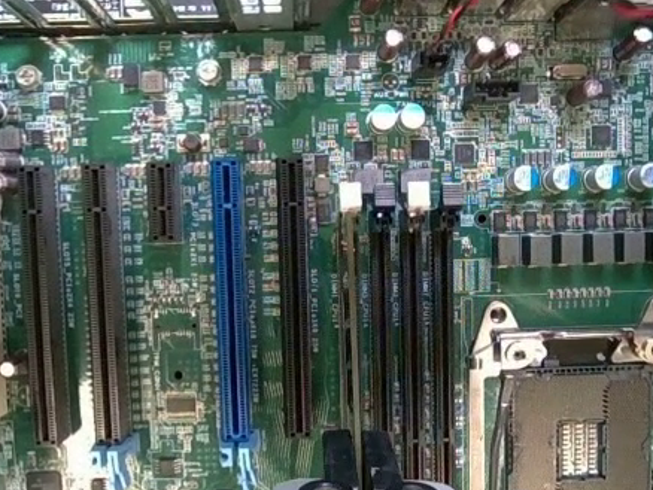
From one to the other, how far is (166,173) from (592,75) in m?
0.144

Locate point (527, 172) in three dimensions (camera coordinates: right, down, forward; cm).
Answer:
(6.4, -2.3, 19.1)

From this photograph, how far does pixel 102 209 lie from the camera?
184 millimetres

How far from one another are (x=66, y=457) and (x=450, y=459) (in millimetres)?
130

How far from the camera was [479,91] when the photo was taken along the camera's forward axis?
192mm

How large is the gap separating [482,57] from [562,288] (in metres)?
0.080

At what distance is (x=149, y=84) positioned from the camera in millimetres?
194

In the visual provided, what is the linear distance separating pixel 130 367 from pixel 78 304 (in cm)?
2.7

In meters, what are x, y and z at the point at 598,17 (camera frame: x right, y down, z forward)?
(0.082, -0.069, 0.183)

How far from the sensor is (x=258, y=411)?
19.5 cm

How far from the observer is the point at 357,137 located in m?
0.197

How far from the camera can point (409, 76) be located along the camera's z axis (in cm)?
19.8

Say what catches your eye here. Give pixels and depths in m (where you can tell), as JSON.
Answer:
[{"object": "white latch", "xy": [352, 194], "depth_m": 0.179}, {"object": "ram", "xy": [355, 325]}, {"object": "open processor socket", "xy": [576, 431], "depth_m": 0.198}]

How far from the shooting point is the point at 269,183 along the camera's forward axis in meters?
0.196

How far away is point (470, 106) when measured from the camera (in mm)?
199
